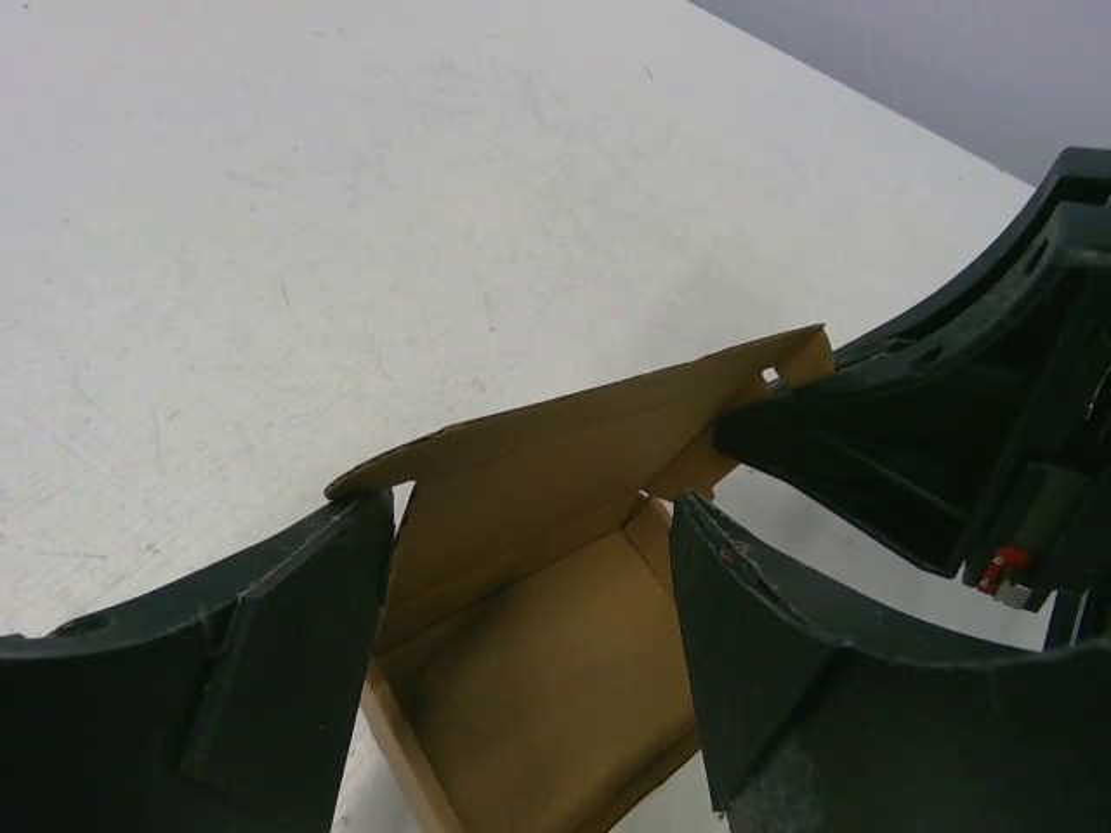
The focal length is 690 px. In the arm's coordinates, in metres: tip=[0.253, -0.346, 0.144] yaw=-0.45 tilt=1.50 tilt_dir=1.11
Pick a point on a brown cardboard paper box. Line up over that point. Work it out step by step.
Brown cardboard paper box: pixel (526, 698)
Spot straight below the gripper: (478, 661)
Offset right in the picture: about 0.019 m
Offset up in the picture: about -0.011 m
Picture right, in the arm's axes = (cos(yaw), sin(yaw)) = (cos(-0.45), sin(-0.45)) = (0.900, -0.435)
Picture up, in the arm's axes = (-sin(yaw), cos(yaw)) = (0.435, 0.900)
Move = offset right * picture right + offset up * picture up = 0.019 * (0.900, -0.435) + (-0.011) * (0.435, 0.900) = (0.012, -0.018) m
New position = tip + move = (0.253, -0.346) + (0.012, -0.018) = (0.265, -0.364) m
Length of the move = sqrt(0.012^2 + (-0.018)^2) = 0.022 m
Lined up already (within 0.02 m)? 0.022 >= 0.02, so no
